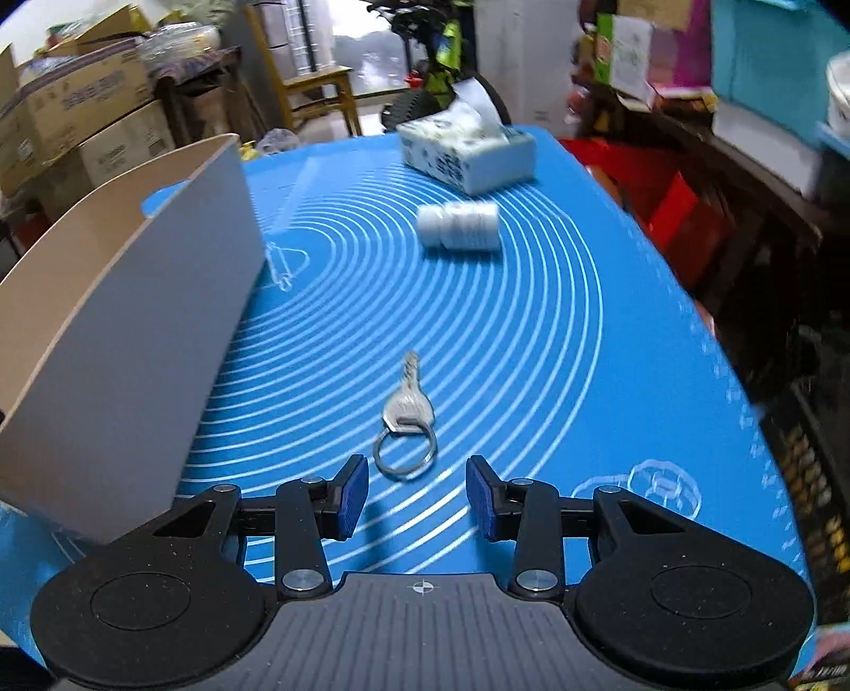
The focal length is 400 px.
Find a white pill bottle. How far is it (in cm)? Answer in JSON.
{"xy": [461, 226], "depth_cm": 27.1}
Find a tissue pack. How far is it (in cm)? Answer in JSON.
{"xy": [473, 159], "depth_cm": 32.6}
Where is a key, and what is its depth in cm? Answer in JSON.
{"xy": [408, 404], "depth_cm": 20.7}
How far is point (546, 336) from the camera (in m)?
0.233
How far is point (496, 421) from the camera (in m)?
0.199
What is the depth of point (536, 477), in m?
0.177
